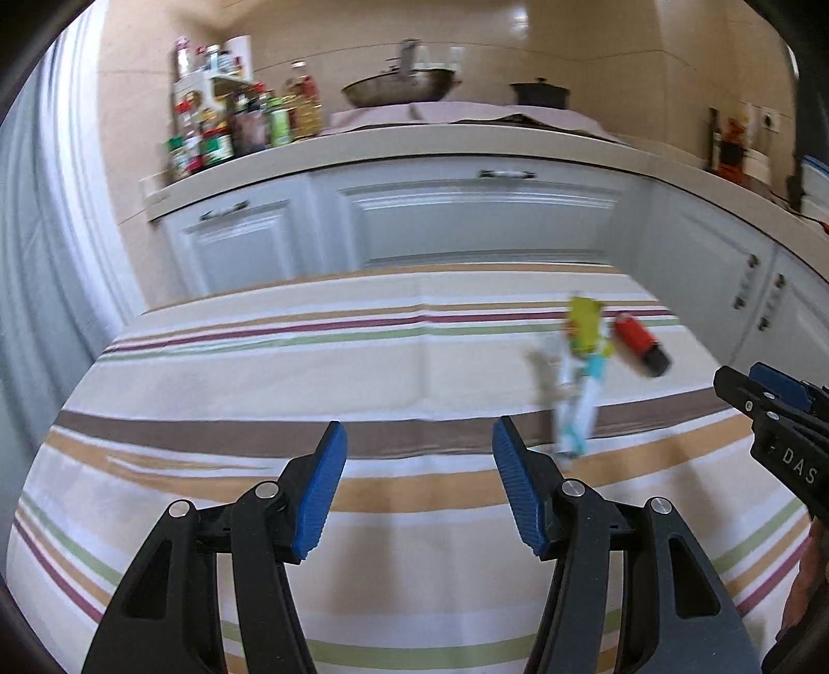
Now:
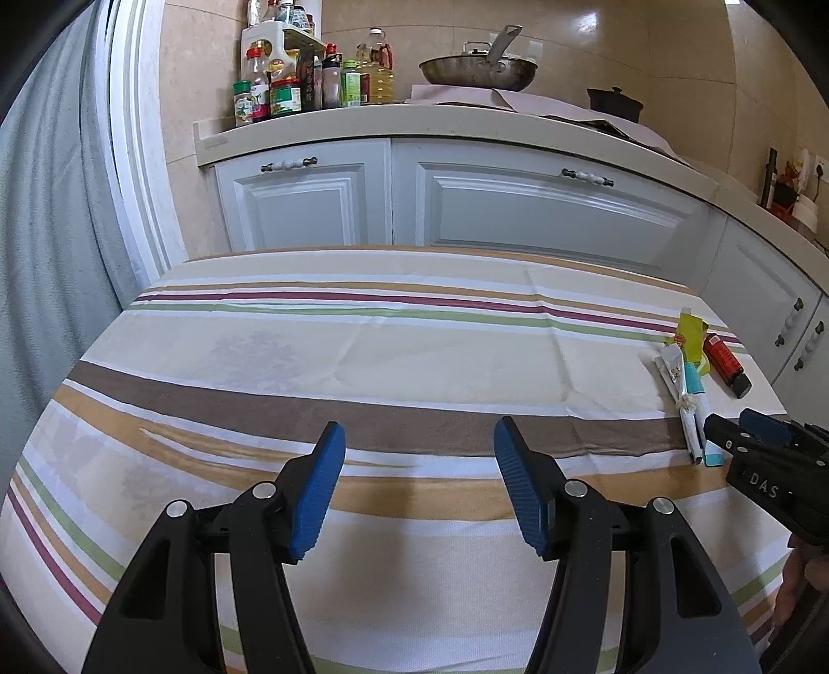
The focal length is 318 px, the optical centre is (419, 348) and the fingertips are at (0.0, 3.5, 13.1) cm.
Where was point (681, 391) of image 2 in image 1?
[558, 381]
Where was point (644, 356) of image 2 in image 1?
[526, 349]
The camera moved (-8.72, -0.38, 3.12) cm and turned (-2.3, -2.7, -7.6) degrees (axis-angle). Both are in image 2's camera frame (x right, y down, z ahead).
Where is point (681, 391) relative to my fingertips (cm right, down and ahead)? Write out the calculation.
Same point in image 1: (558, 381)
Lens distortion: too large to triangulate
Depth by eye ~ 17.0 cm
Right of the camera ~ 19.0 cm
Down from the camera ~ 3.1 cm
From the fingertips = (right, down, depth) - fingertips = (19.0, 3.1, 17.0) - (0.0, 3.5, 13.1) = (19.0, -0.4, 3.9) cm
Between the fingers? no
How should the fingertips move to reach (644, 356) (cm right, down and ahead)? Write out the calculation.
Same point in image 1: (526, 349)
Lens distortion: too large to triangulate
Depth by eye ~ 21.9 cm
Right of the camera ~ 19.0 cm
Down from the camera ~ 0.7 cm
From the fingertips = (right, down, depth) - fingertips = (19.0, 0.7, 21.9) - (0.0, 3.5, 13.1) = (19.0, -2.8, 8.8) cm
Between the fingers? no
